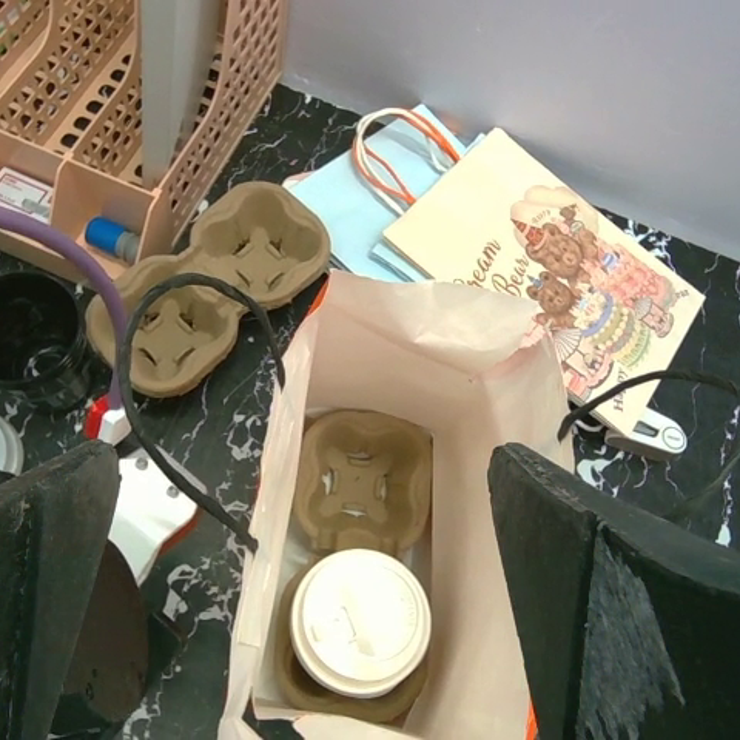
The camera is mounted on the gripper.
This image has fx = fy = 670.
Left/right direction to push the white-lidded cup at x=363, y=615 to the black cup at x=17, y=324: left.
Toward the black cup at x=17, y=324, the white-lidded cup at x=363, y=615 must move in the image in this vertical direction: up.
